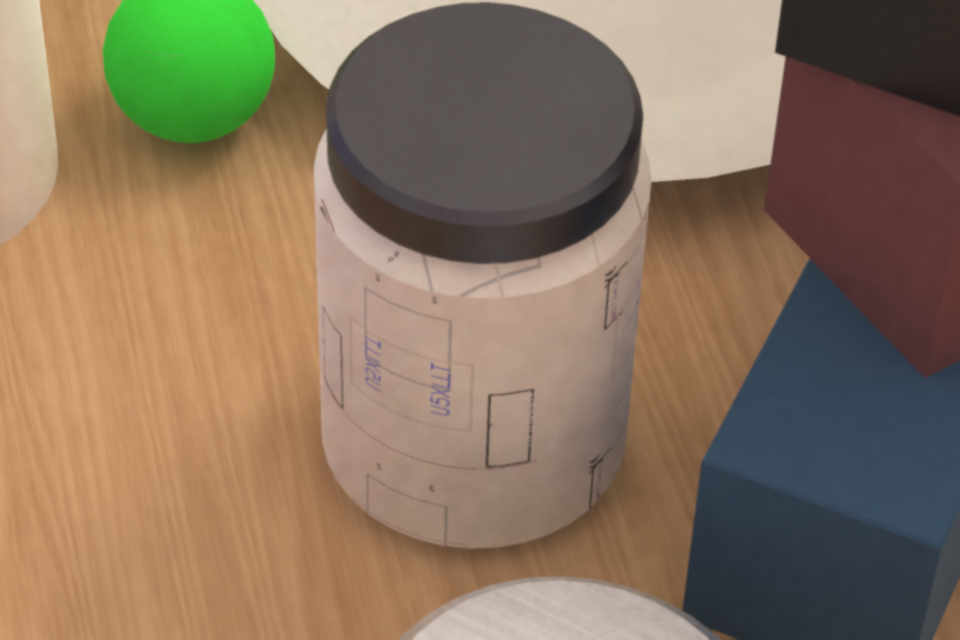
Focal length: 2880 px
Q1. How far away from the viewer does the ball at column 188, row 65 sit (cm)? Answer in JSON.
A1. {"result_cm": 69.6}

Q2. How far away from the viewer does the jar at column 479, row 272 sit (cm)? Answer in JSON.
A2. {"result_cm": 57.5}

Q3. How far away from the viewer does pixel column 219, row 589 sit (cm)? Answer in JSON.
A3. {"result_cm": 63.6}

